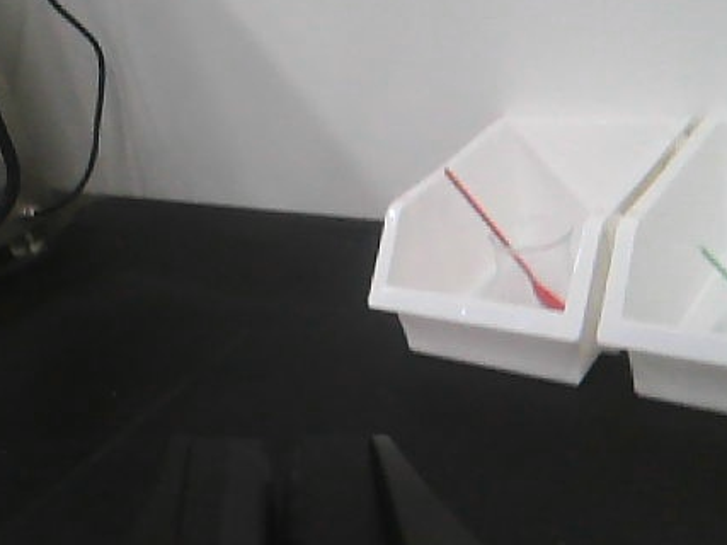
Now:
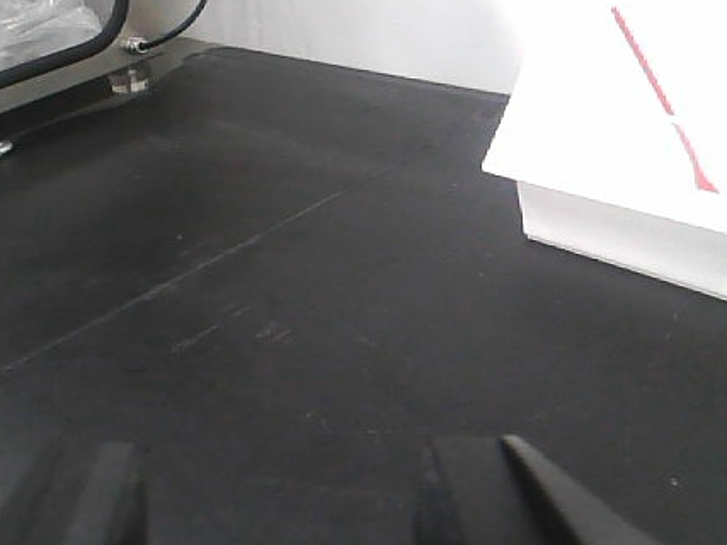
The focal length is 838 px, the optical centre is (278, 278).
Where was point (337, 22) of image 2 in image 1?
[213, 171]
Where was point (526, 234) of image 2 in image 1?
[412, 350]
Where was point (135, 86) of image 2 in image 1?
[33, 246]
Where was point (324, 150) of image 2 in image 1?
[225, 291]
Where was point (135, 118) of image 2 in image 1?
[39, 279]
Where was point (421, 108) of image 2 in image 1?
[300, 241]
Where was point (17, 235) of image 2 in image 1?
out of view
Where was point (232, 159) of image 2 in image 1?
[143, 310]
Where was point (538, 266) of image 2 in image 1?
[426, 376]
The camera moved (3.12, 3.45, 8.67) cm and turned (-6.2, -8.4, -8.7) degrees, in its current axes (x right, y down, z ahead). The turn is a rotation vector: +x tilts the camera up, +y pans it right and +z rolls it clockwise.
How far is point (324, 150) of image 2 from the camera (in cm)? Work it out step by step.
In image 1: (225, 291)
Lens distortion: small
Corrected for the turn = (225, 291) rotated by (6.2, 8.4, 8.7) degrees = (353, 201)
Shift in y = 201 - 150 = 51 px
Pixels from centre = 201 - 278 = -77 px
Depth = (focal length × move down - pixels from centre × move ahead) / shift = (838 × 3.45 - (-77) × 8.67) / 51 = (2891.1 - (-667.59)) / 51 = 3558.69 / 51 = 69.8 cm
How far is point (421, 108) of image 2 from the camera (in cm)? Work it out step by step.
In image 1: (300, 241)
Lens distortion: small
Corrected for the turn = (300, 241) rotated by (6.2, 8.4, 8.7) degrees = (437, 162)
Shift in y = 162 - 108 = 54 px
Pixels from centre = 162 - 278 = -116 px
Depth = (focal length × move down - pixels from centre × move ahead) / shift = (838 × 3.45 - (-116) × 8.67) / 54 = (2891.1 - (-1005.72)) / 54 = 3896.82 / 54 = 72.2 cm
